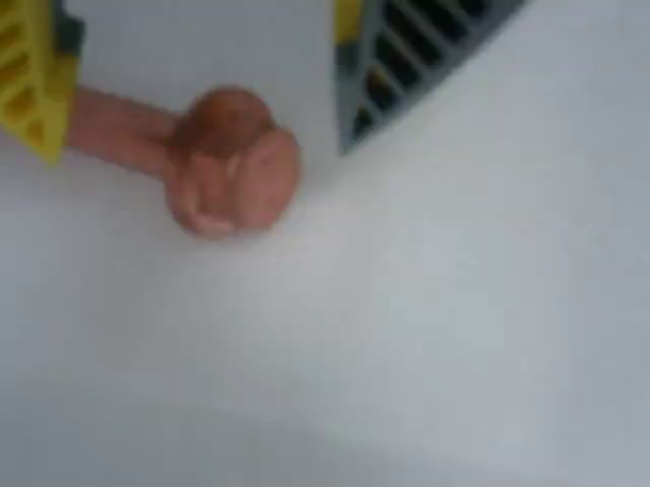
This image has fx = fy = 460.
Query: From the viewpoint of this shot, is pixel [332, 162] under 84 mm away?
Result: No
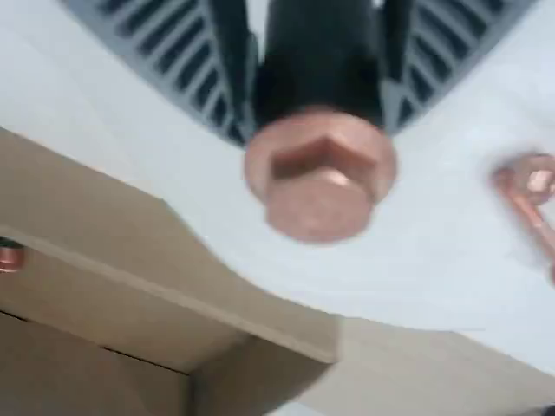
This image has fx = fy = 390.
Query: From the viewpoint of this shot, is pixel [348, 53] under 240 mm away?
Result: Yes
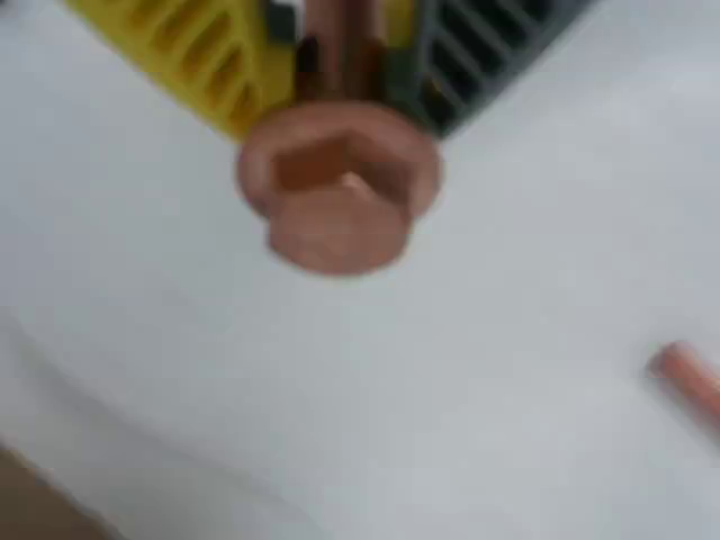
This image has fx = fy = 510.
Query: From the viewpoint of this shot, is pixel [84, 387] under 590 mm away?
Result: Yes
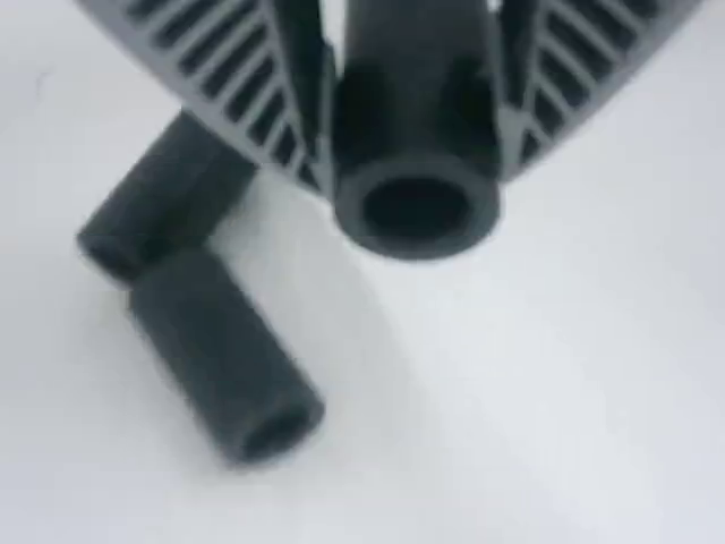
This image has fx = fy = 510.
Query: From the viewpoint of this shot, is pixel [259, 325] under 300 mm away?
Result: Yes
